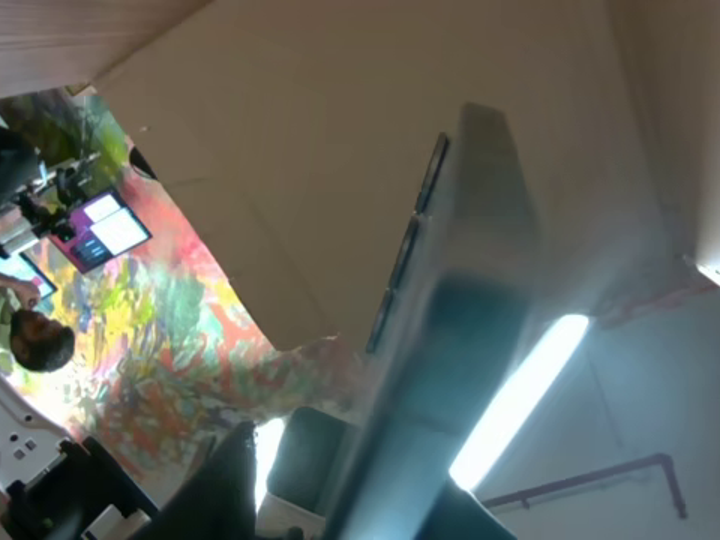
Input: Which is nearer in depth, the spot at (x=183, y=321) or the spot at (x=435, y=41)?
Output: the spot at (x=435, y=41)
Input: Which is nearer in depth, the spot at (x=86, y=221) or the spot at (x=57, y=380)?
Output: the spot at (x=86, y=221)
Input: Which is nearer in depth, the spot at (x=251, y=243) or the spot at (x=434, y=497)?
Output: the spot at (x=434, y=497)
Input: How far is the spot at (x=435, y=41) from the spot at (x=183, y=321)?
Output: 7.5 ft
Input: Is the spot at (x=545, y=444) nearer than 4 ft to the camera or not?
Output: no
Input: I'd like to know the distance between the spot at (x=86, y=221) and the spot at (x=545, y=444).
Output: 8.4 ft
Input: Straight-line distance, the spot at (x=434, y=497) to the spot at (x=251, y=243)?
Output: 3.0 ft
